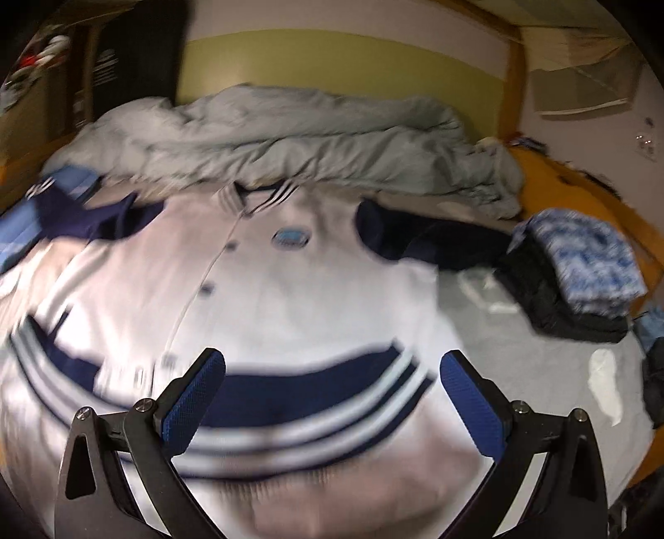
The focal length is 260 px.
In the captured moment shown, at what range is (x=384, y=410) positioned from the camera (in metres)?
0.182

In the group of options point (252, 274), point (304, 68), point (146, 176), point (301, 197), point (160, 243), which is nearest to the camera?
point (252, 274)

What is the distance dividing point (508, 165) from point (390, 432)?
865 mm

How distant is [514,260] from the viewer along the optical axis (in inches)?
13.13

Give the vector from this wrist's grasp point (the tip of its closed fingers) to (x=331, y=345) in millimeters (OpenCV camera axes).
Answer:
(0, 30, 117)

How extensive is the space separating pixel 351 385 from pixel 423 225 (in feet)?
1.174

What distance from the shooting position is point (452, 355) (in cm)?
10.2

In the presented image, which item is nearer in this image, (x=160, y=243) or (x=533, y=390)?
(x=533, y=390)

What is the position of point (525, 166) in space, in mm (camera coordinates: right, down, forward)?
(686, -391, 637)

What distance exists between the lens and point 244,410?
6.87 inches

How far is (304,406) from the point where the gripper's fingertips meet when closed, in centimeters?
8.7

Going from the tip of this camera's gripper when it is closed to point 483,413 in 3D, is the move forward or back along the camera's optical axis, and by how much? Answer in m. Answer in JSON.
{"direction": "back", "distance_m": 0.063}

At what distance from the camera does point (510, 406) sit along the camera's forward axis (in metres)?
0.062

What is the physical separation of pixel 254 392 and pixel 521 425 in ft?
0.625

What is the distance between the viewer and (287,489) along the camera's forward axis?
0.129m

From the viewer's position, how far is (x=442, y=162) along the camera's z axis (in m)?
0.668

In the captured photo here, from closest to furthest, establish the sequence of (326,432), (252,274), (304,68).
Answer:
(326,432)
(252,274)
(304,68)

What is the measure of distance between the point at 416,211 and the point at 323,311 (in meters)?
0.405

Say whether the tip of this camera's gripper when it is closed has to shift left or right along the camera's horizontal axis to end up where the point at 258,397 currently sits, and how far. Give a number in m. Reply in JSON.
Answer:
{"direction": "left", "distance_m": 0.060}

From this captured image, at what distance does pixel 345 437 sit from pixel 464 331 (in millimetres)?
196

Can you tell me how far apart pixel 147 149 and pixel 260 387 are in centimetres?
79.7

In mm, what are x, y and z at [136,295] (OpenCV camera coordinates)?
(-253, 24, 264)

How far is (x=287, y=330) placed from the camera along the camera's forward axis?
0.839 ft

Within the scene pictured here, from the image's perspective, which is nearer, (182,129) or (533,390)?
(533,390)

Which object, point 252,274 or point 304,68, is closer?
point 252,274

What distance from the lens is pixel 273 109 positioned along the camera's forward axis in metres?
0.577

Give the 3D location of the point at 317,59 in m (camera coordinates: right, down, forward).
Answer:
(-0.051, -0.846, 0.722)
